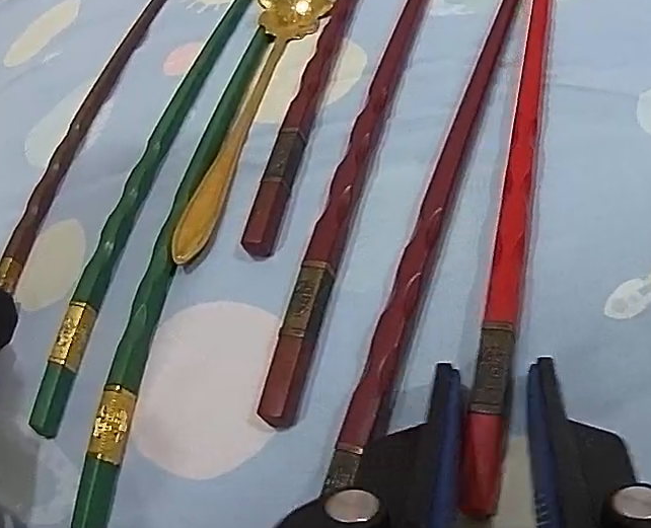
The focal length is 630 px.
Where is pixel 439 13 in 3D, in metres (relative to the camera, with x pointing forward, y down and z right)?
(0.197, -0.084, 0.035)

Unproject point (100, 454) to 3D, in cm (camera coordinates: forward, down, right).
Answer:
(14.8, 4.7, -5.9)

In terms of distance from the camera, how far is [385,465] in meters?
0.09

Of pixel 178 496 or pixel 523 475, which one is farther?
pixel 178 496

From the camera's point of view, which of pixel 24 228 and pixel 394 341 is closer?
pixel 394 341

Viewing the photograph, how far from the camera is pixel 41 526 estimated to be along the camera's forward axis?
15.1 centimetres

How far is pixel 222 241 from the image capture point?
17.6 cm

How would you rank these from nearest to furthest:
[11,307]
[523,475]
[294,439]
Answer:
[523,475] < [294,439] < [11,307]

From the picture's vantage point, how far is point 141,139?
21.8 centimetres

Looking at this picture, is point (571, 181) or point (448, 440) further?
point (571, 181)

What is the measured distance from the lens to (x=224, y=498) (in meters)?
0.14

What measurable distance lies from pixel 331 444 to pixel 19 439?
0.333 ft

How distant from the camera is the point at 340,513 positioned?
0.08 m

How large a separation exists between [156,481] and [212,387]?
28mm

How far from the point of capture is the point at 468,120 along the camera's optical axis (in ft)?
0.54

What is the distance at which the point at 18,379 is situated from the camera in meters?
0.18

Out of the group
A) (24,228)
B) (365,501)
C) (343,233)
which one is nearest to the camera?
(365,501)

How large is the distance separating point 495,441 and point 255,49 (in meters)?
0.16

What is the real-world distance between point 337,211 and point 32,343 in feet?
0.36

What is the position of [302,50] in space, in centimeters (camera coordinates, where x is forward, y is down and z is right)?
(21.2, -7.4, -1.0)

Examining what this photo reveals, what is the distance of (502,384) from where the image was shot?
12.2cm

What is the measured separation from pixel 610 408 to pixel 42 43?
12.61 inches

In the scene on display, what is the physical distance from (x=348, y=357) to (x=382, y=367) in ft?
0.03
